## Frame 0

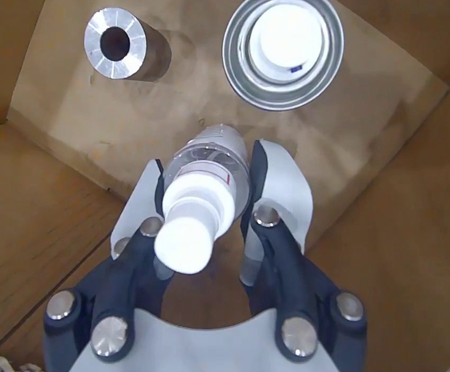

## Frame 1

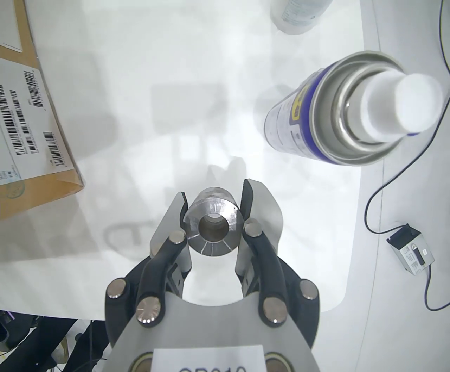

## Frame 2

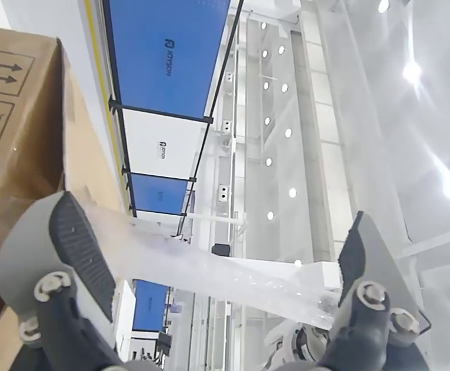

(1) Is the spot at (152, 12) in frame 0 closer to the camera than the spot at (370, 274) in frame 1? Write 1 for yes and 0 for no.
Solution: 1
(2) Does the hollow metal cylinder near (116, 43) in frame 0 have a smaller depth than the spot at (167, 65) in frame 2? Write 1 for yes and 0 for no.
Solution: 1
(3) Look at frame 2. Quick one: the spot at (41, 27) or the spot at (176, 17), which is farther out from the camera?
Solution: spot at (176, 17)
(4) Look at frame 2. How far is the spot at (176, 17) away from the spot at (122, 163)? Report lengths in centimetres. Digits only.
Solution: 234.8
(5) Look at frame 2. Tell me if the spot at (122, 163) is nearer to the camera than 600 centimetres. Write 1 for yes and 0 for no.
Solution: 1
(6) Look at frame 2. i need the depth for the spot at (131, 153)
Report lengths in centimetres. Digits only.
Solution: 390.8
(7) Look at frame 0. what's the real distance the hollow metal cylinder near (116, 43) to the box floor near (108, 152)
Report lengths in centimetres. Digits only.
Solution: 10.0
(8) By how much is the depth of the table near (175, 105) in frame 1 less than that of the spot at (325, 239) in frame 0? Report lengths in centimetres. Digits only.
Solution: 5.6
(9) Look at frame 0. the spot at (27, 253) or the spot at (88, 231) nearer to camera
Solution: spot at (27, 253)
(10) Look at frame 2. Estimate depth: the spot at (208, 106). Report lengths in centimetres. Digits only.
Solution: 320.1
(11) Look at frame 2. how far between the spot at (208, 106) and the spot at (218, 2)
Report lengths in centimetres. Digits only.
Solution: 111.3
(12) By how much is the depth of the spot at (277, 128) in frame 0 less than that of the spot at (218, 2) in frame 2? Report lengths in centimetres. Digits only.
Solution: 205.3
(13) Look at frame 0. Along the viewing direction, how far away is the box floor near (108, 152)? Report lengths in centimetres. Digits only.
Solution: 21.5
